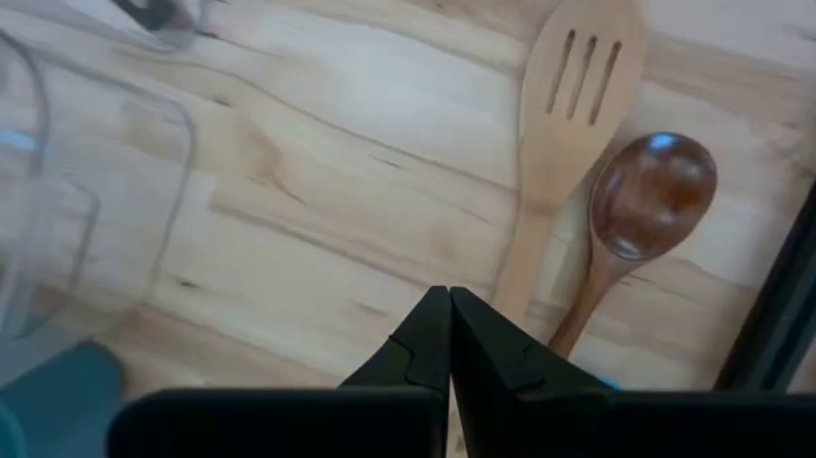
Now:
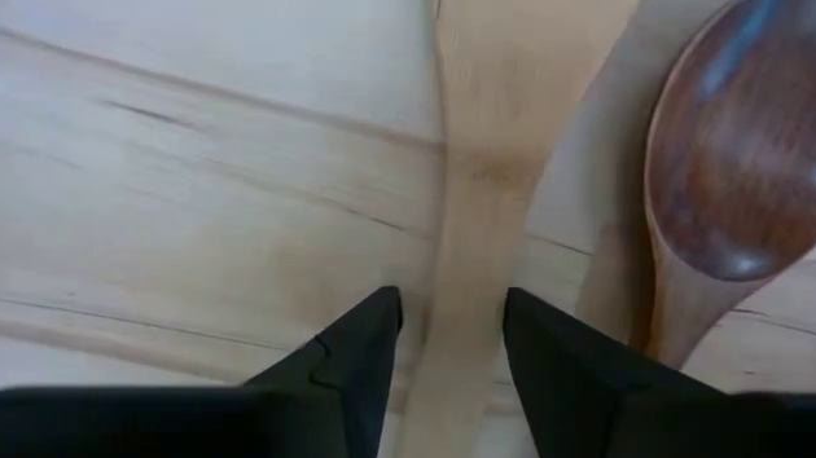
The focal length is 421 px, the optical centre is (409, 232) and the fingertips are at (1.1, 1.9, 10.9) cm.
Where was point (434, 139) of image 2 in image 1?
[514, 187]
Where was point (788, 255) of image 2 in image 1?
[657, 252]
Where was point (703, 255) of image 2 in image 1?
[615, 247]
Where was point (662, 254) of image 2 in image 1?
[596, 243]
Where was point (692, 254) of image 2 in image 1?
[610, 246]
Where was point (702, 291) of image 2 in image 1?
[614, 262]
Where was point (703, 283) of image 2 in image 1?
[615, 259]
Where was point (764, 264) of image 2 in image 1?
[645, 254]
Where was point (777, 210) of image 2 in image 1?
[649, 231]
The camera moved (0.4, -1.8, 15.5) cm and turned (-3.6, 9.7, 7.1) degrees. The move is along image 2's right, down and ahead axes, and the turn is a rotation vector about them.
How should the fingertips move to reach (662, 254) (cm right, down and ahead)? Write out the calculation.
Match in image 1: (596, 243)
Lens distortion: small
Corrected for the turn = (596, 243) rotated by (3.6, -9.7, -7.1) degrees = (515, 199)
Disparity in x = 515 - 662 = -147 px
Pixels from centre = 515 - 409 = 106 px
Depth = (focal length * move right - pixels from centre * move ahead) / disparity = (421 * 0.4 - 106 * 15.5) / (-147) = (168.4 - 1643) / (-147) = -1474.6 / (-147) = 10.0 cm
Right of the camera = (x - centre x) * depth / focal length = (662 - 409) * 10.0 / 421 = 6.0 cm
Down from the camera = (y - centre y) * depth / focal length = (254 - 232) * 10.0 / 421 = 0.5 cm
Offset = (right, down, depth) - fingertips = (6.0, 0.5, 10.0) - (1.1, 1.9, 10.9) = (4.9, -1.4, -0.9) cm
Between the fingers? no
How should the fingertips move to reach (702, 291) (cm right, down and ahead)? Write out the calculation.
Match in image 1: (614, 262)
Lens distortion: small
Corrected for the turn = (614, 262) rotated by (3.6, -9.7, -7.1) degrees = (532, 215)
Disparity in x = 532 - 702 = -170 px
Pixels from centre = 532 - 409 = 123 px
Depth = (focal length * move right - pixels from centre * move ahead) / disparity = (421 * 0.4 - 123 * 15.5) / (-170) = (168.4 - 1906.5) / (-170) = -1738.1 / (-170) = 10.2 cm
Right of the camera = (x - centre x) * depth / focal length = (702 - 409) * 10.2 / 421 = 7.1 cm
Down from the camera = (y - centre y) * depth / focal length = (291 - 232) * 10.2 / 421 = 1.4 cm
Offset = (right, down, depth) - fingertips = (7.1, 1.4, 10.2) - (1.1, 1.9, 10.9) = (6.0, -0.5, -0.7) cm
Between the fingers? no
